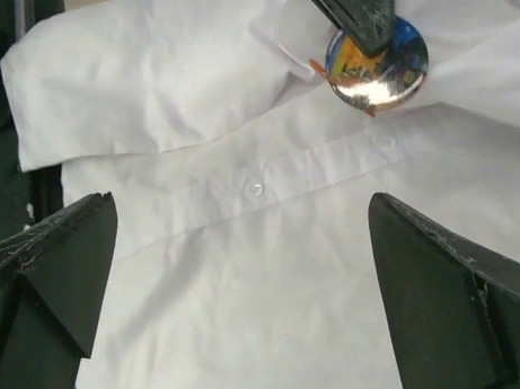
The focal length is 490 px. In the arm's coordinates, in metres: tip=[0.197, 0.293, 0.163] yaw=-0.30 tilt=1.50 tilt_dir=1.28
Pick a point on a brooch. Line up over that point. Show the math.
Brooch: pixel (377, 65)
Going straight down, the gripper lands at: (298, 332)
Error right in the picture ≈ 0.053 m
Error up in the picture ≈ 0.079 m
Picture right, in the arm's axes = (cos(yaw), sin(yaw)) = (cos(-0.30), sin(-0.30)) = (0.955, -0.296)
Picture up, in the arm's axes = (-sin(yaw), cos(yaw)) = (0.296, 0.955)
Move = error right × picture right + error up × picture up = 0.053 × (0.955, -0.296) + 0.079 × (0.296, 0.955) = (0.074, 0.060) m
New position = tip + move = (0.197, 0.293) + (0.074, 0.060) = (0.271, 0.353) m
Distance to move = √(0.074² + 0.060²) = 0.095 m
Lined up before moving (within 0.02 m)? 0.095 ≥ 0.02, so no
